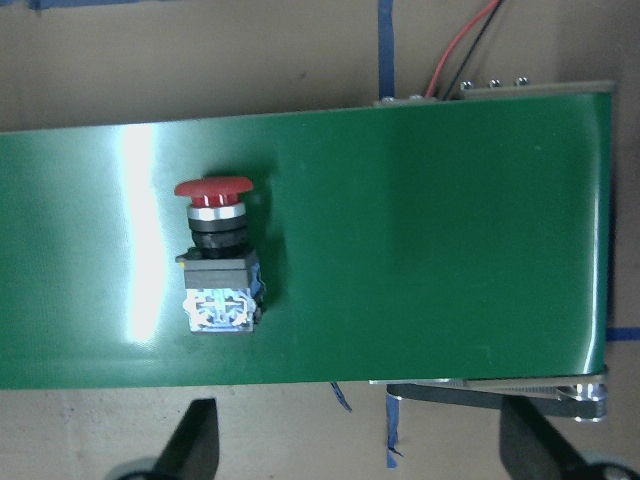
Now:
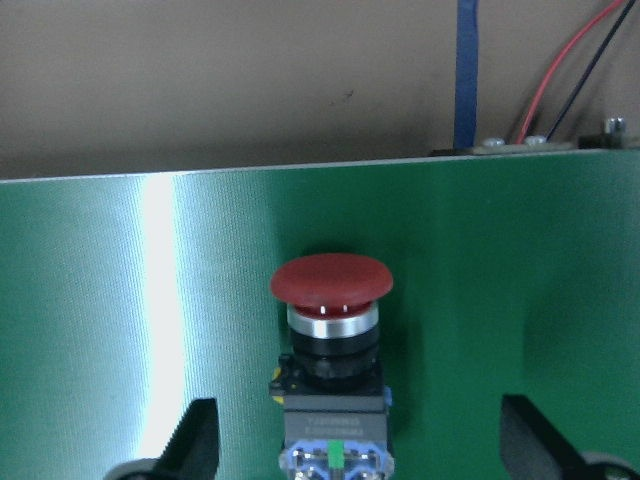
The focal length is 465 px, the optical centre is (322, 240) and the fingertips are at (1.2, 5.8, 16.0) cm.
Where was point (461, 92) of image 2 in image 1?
[383, 72]
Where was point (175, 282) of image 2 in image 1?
[144, 195]
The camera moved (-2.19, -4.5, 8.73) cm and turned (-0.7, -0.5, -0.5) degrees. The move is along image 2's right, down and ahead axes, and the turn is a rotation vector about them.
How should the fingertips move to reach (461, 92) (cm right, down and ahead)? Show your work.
Same point in image 1: (383, 72)
Lens distortion: small
With the camera's turn undone = (383, 72) rotated by (0.7, 0.5, 0.5) degrees = (389, 66)
Shift in x = 389 - 461 = -72 px
Pixels from centre = 389 - 322 = 67 px
Depth = (focal length * move right - pixels from centre * move ahead) / shift = (465 * (-2.19) - 67 * 8.73) / (-72) = (-1018.35 - 584.91) / (-72) = -1603.26 / (-72) = 22.3 cm
Right of the camera = (x - centre x) * depth / focal length = (461 - 322) * 22.3 / 465 = 6.7 cm
Down from the camera = (y - centre y) * depth / focal length = (92 - 240) * 22.3 / 465 = -7.1 cm
From the fingertips = (right, down, depth) - fingertips = (6.7, -7.1, 22.3) - (1.2, 5.8, 16.0) = (5.5, -12.9, 6.3) cm
Between the fingers? no
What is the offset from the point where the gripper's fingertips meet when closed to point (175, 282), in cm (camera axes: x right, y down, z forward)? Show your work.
Same point in image 1: (144, 195)
Lens distortion: small
With the camera's turn undone = (144, 195) rotated by (0.7, 0.5, 0.5) degrees = (149, 188)
Shift in y = 188 - 282 = -94 px
Pixels from centre = 188 - 240 = -52 px
Depth = (focal length * move down - pixels from centre * move ahead) / shift = (465 * (-4.5) - (-52) * 8.73) / (-94) = (-2092.5 - (-453.96)) / (-94) = -1638.54 / (-94) = 17.4 cm
Right of the camera = (x - centre x) * depth / focal length = (175 - 322) * 17.4 / 465 = -5.5 cm
Down from the camera = (y - centre y) * depth / focal length = (282 - 240) * 17.4 / 465 = 1.6 cm
From the fingertips = (right, down, depth) - fingertips = (-5.5, 1.6, 17.4) - (1.2, 5.8, 16.0) = (-6.7, -4.2, 1.4) cm
Between the fingers? no
